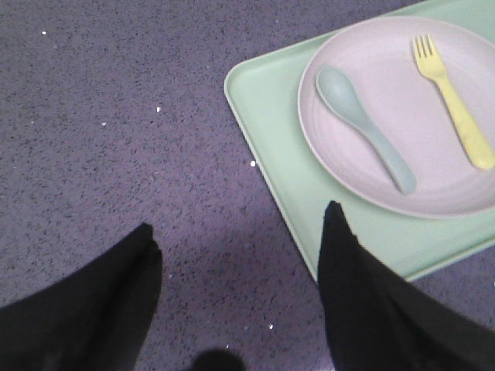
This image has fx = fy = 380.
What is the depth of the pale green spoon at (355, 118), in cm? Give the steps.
True size ≈ 14.4 cm
Endpoints: (322, 69), (407, 194)
Size in the image = sqrt((407 - 322)^2 + (194 - 69)^2) = 151 px
Distance = focal length * true size / size in the image = 380 * 14.4 / 151 = 36.2 cm
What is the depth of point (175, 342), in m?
0.30
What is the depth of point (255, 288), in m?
0.32
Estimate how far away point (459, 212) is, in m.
0.31
